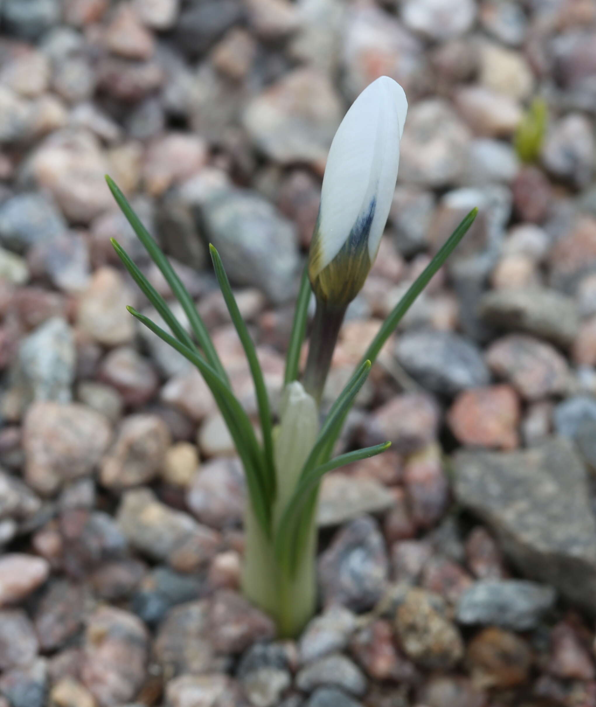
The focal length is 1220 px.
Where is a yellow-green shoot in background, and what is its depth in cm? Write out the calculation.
Pixel: (531, 132)
Endpoints: (524, 163), (540, 98)
Size in the image = √((540 − 524)² + (163 − 98)²) = 67 px
Physical size ≈ 1.5 cm
Depth = focal length × physical size ÷ size in the image = 1220 × 1.5 ÷ 67 = 27.3 cm
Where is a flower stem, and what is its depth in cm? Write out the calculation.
Pixel: (322, 348)
Endpoints: (312, 396), (329, 307)
Size in the image = √((329 − 312)² + (396 − 307)²) = 91 px
Physical size ≈ 1.2 cm
Depth = focal length × physical size ÷ size in the image = 1220 × 1.2 ÷ 91 = 16.1 cm
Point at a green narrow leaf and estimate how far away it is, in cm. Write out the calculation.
Pixel: (167, 316)
Endpoints: (114, 240), (260, 467)
Size in the image = √((260 − 114)² + (467 − 240)²) = 270 px
Physical size ≈ 3.5 cm
Depth = focal length × physical size ÷ size in the image = 1220 × 3.5 ÷ 270 = 15.8 cm
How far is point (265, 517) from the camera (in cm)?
17.6
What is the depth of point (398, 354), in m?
0.232
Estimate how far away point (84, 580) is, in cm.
19.7
